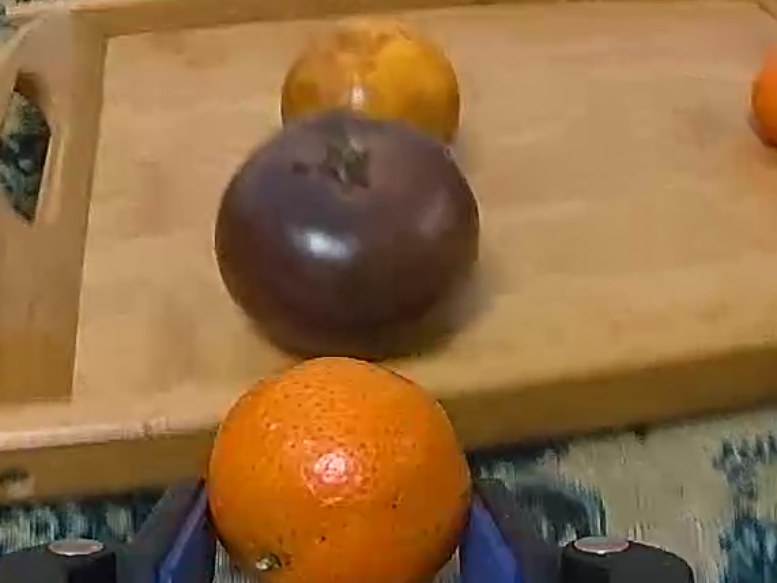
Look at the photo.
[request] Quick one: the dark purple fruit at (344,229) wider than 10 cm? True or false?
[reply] false
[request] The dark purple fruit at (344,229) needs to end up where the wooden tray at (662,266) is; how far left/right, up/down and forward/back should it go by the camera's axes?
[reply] 9.1 cm right, then 0.9 cm down, then 5.0 cm forward
